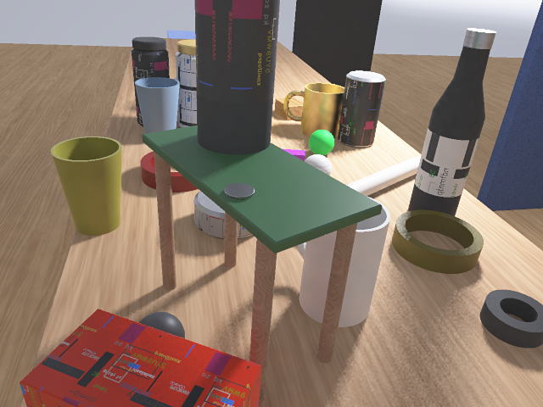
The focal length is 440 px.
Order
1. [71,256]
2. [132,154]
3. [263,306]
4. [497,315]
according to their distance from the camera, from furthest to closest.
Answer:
1. [132,154]
2. [71,256]
3. [497,315]
4. [263,306]

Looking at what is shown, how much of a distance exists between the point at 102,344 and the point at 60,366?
25 millimetres

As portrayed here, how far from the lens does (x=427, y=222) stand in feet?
1.797

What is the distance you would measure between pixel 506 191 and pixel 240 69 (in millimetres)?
1904

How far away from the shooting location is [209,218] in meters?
0.496

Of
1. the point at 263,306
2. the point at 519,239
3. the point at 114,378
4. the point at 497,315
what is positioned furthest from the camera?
the point at 519,239

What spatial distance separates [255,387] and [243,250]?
0.238 metres

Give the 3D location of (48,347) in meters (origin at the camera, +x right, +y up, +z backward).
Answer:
(-0.179, -0.116, -0.357)

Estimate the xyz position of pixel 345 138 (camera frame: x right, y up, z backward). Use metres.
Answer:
(0.132, 0.115, -0.786)

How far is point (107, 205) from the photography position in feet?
1.589

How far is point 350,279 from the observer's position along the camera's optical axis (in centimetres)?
37.1

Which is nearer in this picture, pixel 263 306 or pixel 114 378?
pixel 114 378

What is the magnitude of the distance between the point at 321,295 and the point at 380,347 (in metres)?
0.066

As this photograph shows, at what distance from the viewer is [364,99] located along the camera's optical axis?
742 mm

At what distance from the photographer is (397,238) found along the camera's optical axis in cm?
50.6

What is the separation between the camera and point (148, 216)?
21.29 inches

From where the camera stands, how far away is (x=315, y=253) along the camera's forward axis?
376mm

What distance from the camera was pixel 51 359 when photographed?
25.6cm

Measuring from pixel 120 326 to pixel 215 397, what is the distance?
0.082 metres

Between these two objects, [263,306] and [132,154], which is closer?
[263,306]

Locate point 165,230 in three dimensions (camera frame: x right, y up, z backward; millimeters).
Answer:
(-94, -24, -393)

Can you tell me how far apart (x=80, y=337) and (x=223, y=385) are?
0.095 metres

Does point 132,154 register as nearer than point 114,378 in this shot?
No
